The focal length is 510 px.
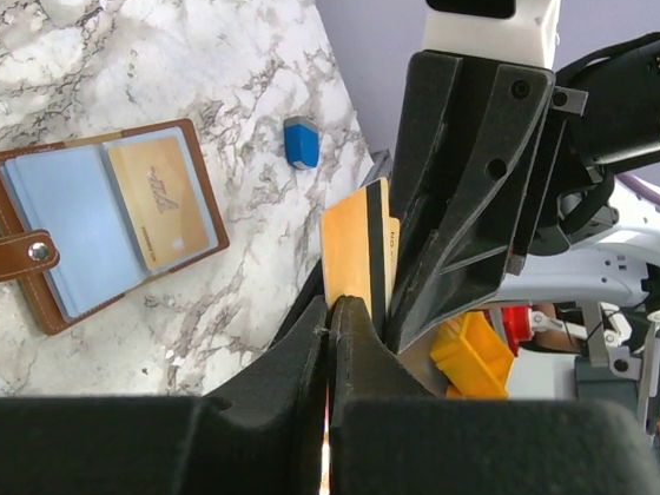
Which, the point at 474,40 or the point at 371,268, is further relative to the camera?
the point at 474,40

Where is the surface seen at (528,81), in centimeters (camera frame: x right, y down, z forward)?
(8.0, -6.7, 20.1)

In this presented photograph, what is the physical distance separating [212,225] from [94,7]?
0.560ft

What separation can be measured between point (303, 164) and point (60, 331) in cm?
32.7

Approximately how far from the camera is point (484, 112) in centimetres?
20.9

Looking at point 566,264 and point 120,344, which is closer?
point 120,344

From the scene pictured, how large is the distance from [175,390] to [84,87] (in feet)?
0.717

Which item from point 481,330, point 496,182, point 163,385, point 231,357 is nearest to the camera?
point 496,182

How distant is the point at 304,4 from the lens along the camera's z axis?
65.5 centimetres

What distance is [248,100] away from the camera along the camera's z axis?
0.513m

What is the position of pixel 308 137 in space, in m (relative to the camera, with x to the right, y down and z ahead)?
(-0.023, -0.123, 0.570)

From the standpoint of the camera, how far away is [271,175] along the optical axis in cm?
53.4

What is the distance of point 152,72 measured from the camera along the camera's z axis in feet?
1.316

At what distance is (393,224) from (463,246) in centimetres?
5.2

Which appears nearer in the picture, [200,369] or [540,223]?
[540,223]

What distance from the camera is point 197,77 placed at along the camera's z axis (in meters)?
0.448

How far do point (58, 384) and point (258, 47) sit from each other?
387mm

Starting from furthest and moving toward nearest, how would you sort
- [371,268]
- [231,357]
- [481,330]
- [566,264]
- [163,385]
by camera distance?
[481,330]
[566,264]
[231,357]
[163,385]
[371,268]

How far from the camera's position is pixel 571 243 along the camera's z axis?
1.146 feet

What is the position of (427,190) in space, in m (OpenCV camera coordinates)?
(0.041, -0.024, 0.212)

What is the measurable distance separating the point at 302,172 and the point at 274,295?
16.0cm

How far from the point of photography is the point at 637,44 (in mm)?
272

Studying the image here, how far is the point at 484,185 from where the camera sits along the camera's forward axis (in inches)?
7.86
